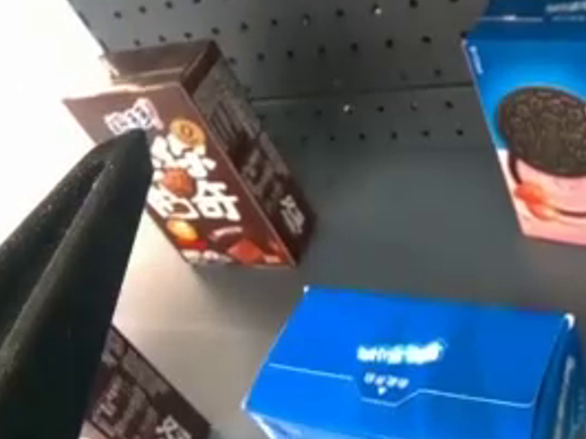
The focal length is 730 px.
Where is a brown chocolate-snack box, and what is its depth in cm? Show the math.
Location: (230, 208)
Edge pixels: (123, 52), (289, 266)
Apparent size = √((289 - 123)² + (266 - 52)²) = 271 px
True size ≈ 16.5 cm
Depth = focal length × true size / apparent size = 730 × 16.5 / 271 = 44.4 cm
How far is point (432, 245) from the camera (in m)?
0.44
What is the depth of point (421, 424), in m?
0.20
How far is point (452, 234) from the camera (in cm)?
43.7
